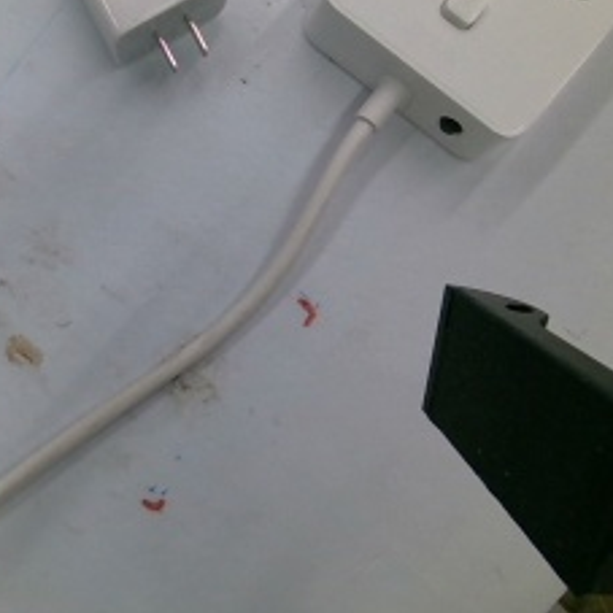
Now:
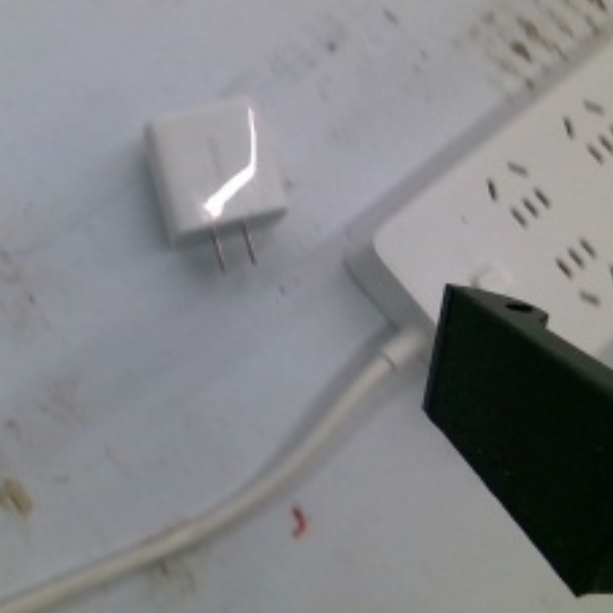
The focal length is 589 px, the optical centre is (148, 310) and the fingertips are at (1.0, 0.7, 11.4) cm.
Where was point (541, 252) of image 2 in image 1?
out of view
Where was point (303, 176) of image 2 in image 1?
out of view
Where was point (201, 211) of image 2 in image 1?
[138, 13]
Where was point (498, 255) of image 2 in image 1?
out of view
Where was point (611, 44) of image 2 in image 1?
out of view
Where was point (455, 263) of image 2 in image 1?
out of view
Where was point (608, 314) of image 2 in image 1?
[600, 7]
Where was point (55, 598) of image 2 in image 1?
[84, 433]
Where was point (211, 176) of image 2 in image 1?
out of view
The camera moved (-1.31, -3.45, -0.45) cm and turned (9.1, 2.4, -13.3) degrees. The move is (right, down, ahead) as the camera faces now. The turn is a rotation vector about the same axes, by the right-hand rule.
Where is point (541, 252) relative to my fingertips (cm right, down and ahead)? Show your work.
Same point in image 1: out of view, so can't triangulate
Estimated depth ≈ 22.1 cm
Right of the camera ≈ 14.9 cm
Down from the camera ≈ -2.2 cm
Offset = (right, down, depth) − fingertips = (14.9, -2.2, 22.1) − (1.0, 0.7, 11.4) = (13.9, -2.9, 10.7) cm
Between the fingers? no
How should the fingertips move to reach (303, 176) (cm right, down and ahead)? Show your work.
Same point in image 1: out of view, so can't triangulate
Estimated depth ≈ 25.5 cm
Right of the camera = (x − centre x) × depth ÷ focal length = (303 − 148) × 25.5 ÷ 589 = 6.7 cm
Down from the camera = (y − centre y) × depth ÷ focal length = (176 − 310) × 25.5 ÷ 589 = -5.8 cm
Offset = (right, down, depth) − fingertips = (6.7, -5.8, 25.5) − (1.0, 0.7, 11.4) = (5.7, -6.5, 14.1) cm
Between the fingers? no
